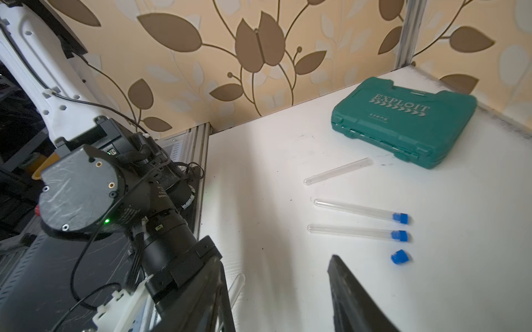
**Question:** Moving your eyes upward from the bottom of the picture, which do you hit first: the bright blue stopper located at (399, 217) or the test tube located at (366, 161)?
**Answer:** The bright blue stopper.

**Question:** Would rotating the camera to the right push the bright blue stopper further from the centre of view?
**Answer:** No.

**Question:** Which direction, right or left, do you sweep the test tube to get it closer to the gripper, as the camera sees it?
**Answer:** Left.

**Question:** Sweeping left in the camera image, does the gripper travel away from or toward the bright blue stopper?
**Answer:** Away from.

